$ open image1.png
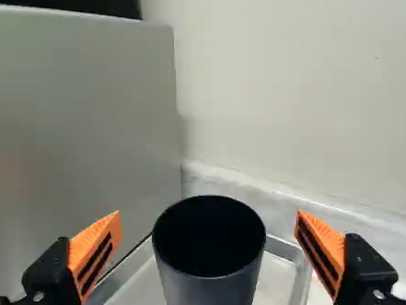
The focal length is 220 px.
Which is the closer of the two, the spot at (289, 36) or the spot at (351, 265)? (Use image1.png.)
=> Should be the spot at (351, 265).
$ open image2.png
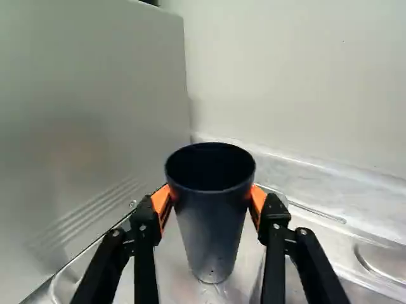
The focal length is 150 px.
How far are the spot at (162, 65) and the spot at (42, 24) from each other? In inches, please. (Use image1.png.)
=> I get 5.6 in.
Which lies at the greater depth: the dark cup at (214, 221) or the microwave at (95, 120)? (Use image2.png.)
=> The microwave, it's more distant.
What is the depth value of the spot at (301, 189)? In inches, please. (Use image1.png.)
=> It's roughly 13.8 in from the lens.
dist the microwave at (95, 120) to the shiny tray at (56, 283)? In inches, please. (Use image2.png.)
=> Looks like 8.1 in.
